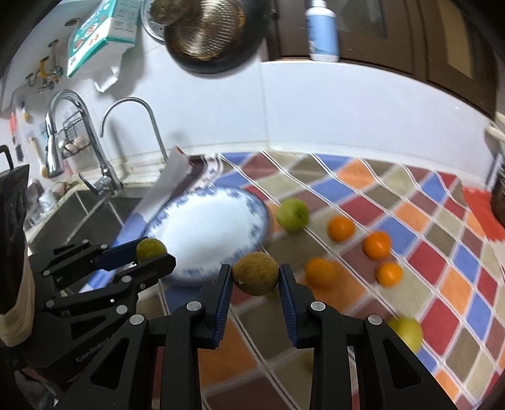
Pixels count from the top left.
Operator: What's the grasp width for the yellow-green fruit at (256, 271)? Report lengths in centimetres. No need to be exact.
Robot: Roughly 3 cm.
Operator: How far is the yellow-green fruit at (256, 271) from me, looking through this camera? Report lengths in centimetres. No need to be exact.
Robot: Roughly 11 cm.
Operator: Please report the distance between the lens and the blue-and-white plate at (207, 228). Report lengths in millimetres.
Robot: Roughly 313 mm.
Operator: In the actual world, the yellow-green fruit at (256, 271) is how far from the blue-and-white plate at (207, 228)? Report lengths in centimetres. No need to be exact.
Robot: Roughly 22 cm.
